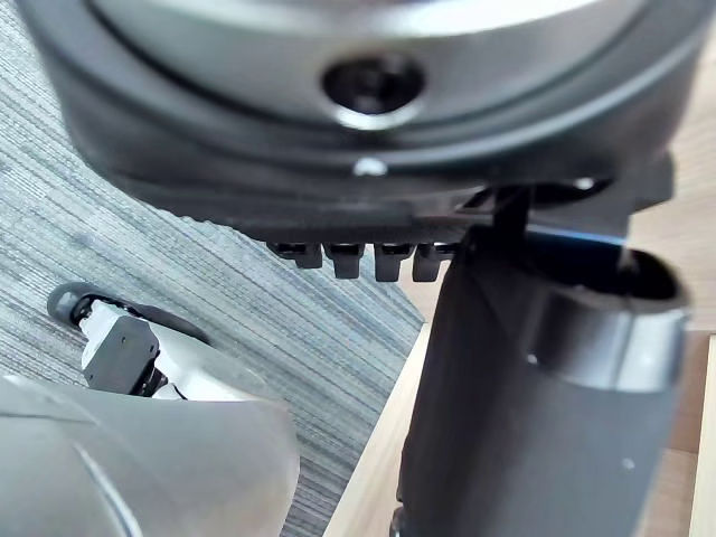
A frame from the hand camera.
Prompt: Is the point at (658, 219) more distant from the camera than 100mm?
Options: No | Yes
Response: Yes

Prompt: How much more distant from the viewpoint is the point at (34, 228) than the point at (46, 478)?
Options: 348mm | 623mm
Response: 348mm

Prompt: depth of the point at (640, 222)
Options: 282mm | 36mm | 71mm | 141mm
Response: 282mm

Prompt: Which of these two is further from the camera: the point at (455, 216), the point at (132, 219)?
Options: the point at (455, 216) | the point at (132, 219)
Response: the point at (132, 219)

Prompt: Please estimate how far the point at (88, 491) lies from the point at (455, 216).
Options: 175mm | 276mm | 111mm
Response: 111mm

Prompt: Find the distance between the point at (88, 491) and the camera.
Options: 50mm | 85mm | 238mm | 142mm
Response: 85mm

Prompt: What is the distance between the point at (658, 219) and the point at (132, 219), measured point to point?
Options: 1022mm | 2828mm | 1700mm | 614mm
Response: 614mm

